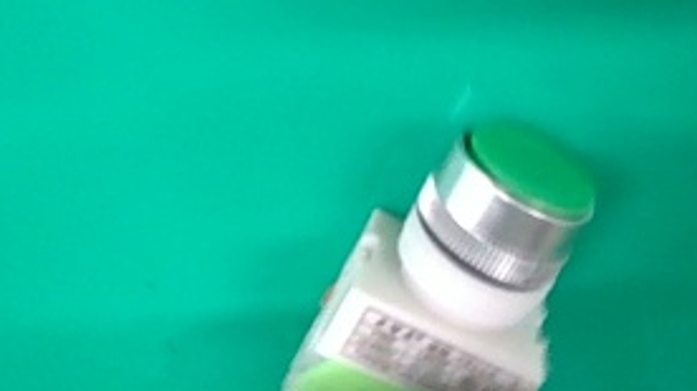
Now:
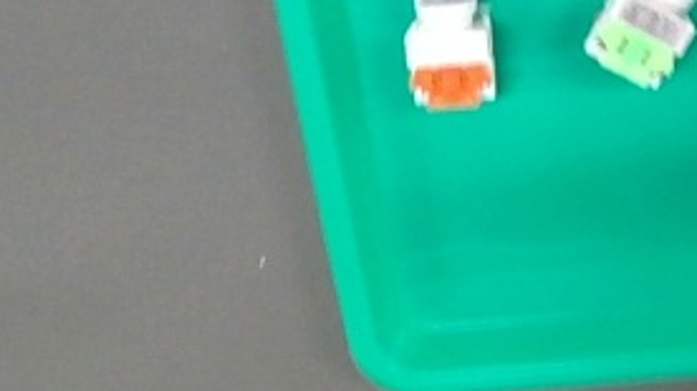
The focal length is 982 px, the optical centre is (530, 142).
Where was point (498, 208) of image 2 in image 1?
out of view
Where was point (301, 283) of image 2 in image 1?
out of view
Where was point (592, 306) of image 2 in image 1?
out of view
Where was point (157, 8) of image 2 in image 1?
out of view
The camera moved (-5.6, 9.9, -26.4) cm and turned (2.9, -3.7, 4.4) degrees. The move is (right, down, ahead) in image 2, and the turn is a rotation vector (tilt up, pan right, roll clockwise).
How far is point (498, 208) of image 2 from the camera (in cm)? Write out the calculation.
Same point in image 1: out of view, so can't triangulate
Depth by eye ≈ 49.0 cm
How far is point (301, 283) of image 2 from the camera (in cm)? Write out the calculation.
Same point in image 1: out of view, so can't triangulate
Depth by eye ≈ 50.7 cm
